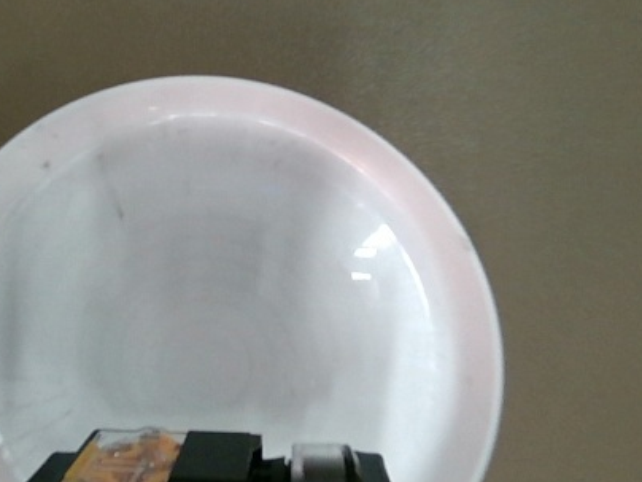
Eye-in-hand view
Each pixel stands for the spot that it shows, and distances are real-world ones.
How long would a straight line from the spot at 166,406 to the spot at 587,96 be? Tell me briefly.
approx 16.9 cm
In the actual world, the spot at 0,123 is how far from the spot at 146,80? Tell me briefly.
I get 5.5 cm.
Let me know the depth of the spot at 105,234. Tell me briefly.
I'd estimate 19.5 cm.
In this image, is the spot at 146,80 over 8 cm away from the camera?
yes
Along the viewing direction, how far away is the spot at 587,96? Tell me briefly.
Roughly 20.2 cm from the viewpoint.
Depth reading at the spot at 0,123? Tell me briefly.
It's 19.2 cm away.
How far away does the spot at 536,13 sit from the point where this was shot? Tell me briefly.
19.8 cm from the camera.
